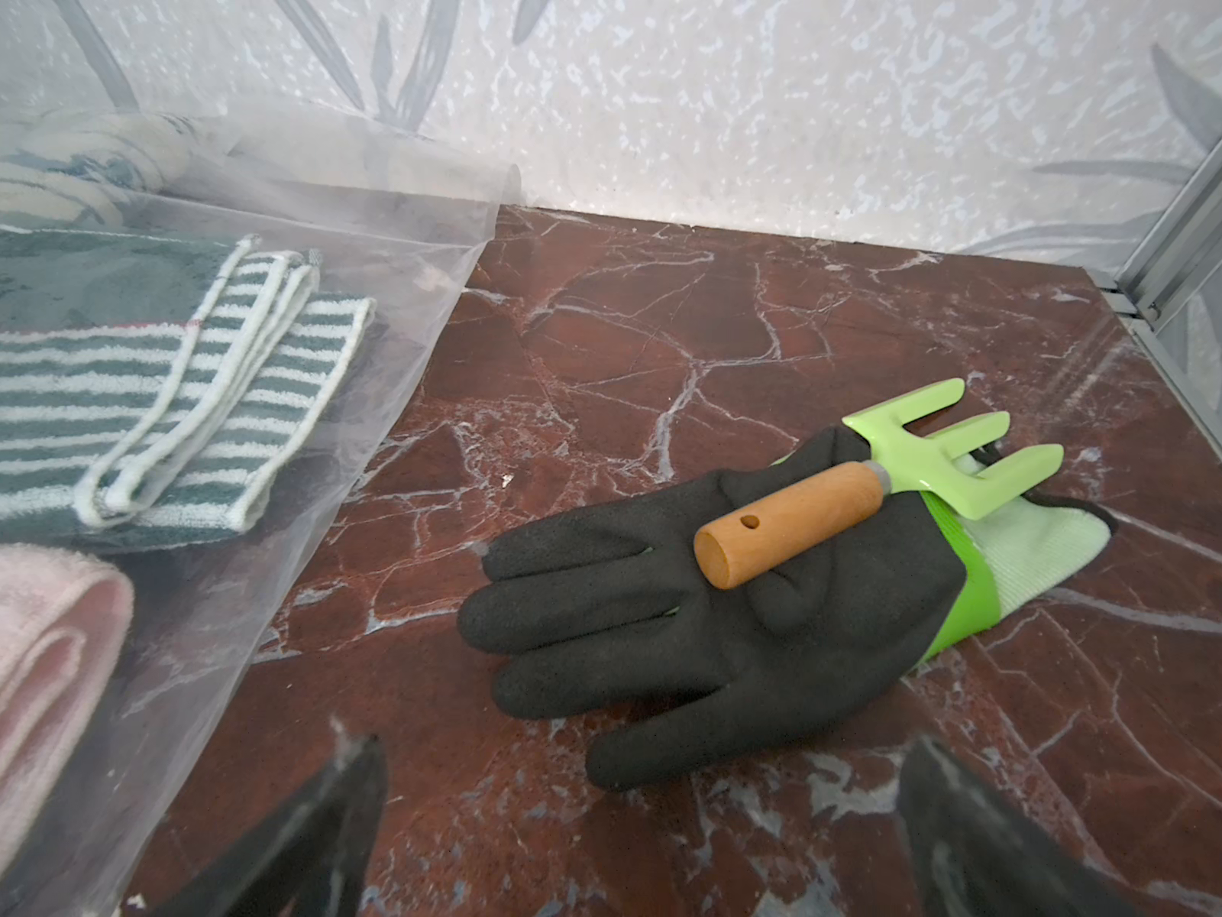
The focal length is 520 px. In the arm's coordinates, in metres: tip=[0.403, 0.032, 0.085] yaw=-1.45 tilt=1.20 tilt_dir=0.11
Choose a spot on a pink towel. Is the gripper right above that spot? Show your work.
Pink towel: pixel (58, 625)
Spot straight below the gripper: (636, 834)
Gap right in the image ≈ -0.179 m
Gap up in the image ≈ 0.043 m
Image right, in the arm's axes = (cos(yaw), sin(yaw)) = (cos(-1.45), sin(-1.45)) = (0.121, -0.993)
Image up, in the arm's axes = (-sin(yaw), cos(yaw)) = (0.993, 0.121)
Move = gap right × image right + gap up × image up = -0.179 × (0.121, -0.993) + 0.043 × (0.993, 0.121) = (0.021, 0.183) m
Target = tip + move = (0.403, 0.032) + (0.021, 0.183) = (0.424, 0.215) m
Length of the move = √(0.021² + 0.183²) = 0.184 m
Lined up (within 0.02 m)? 0.184 ≥ 0.02, so no
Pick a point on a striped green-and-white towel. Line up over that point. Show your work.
Striped green-and-white towel: pixel (134, 367)
Spot straight below the gripper: (636, 834)
Gap right in the image ≈ -0.226 m
Gap up in the image ≈ 0.153 m
Image right, in the arm's axes = (cos(yaw), sin(yaw)) = (cos(-1.45), sin(-1.45)) = (0.121, -0.993)
Image up, in the arm's axes = (-sin(yaw), cos(yaw)) = (0.993, 0.121)
Move = gap right × image right + gap up × image up = -0.226 × (0.121, -0.993) + 0.153 × (0.993, 0.121) = (0.125, 0.243) m
Target = tip + move = (0.403, 0.032) + (0.125, 0.243) = (0.528, 0.275) m
Length of the move = √(0.125² + 0.243²) = 0.273 m
Lined up before the move (within 0.02 m)? 0.273 ≥ 0.02, so no
